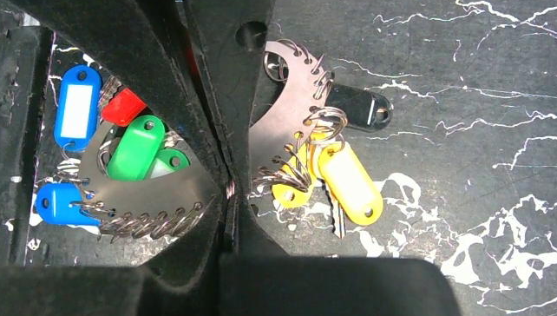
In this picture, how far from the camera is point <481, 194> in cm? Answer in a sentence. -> I'd estimate 22.0 centimeters.
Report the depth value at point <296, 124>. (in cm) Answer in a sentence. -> That's 17.5 centimeters.
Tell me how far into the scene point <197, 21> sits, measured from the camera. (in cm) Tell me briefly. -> Around 7.8 centimeters.
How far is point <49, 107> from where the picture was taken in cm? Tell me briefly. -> Estimated at 20.3 centimeters.
